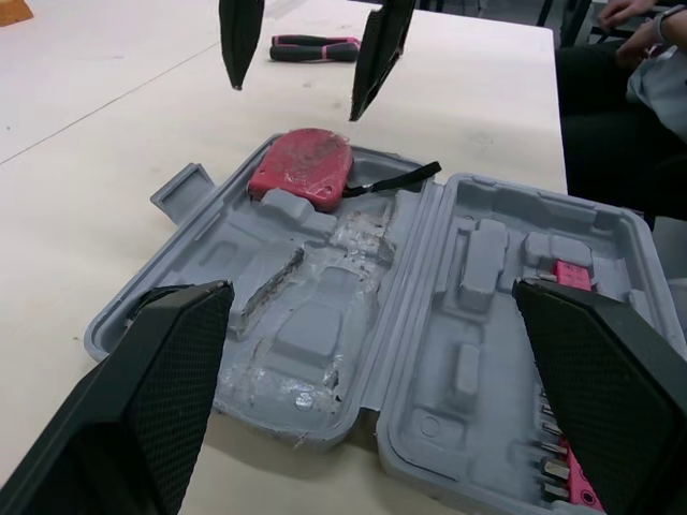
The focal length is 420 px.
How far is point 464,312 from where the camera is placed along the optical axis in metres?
0.206

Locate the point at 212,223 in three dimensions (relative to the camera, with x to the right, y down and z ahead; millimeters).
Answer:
(-76, -20, 245)

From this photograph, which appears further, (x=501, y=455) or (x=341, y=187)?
(x=341, y=187)

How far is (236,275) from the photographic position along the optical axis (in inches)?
8.76

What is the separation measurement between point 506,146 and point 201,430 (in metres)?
0.352

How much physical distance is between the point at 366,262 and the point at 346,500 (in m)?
0.120

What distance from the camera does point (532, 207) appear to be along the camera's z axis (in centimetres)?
26.9

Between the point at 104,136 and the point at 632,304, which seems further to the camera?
the point at 104,136

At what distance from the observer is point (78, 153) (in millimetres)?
329

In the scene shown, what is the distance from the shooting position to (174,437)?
68 millimetres

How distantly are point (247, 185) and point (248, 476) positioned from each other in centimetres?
17.7

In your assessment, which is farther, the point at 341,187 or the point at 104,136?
the point at 104,136

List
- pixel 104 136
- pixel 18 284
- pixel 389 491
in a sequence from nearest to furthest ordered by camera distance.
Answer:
1. pixel 389 491
2. pixel 18 284
3. pixel 104 136

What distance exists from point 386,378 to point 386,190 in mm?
147

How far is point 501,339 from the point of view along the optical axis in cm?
19.7

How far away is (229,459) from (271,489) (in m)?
0.020

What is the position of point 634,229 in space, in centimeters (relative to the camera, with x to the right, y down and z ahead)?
(17.6, -1.8, 25.1)

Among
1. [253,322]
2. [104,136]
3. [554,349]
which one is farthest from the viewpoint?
[104,136]

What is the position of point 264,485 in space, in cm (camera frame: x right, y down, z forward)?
(-2.9, 8.6, 15.9)

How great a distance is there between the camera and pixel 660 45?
0.871m

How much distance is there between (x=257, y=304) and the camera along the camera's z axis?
20.6 centimetres

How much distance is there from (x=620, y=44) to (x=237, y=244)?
108.9 cm

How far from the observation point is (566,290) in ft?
0.280
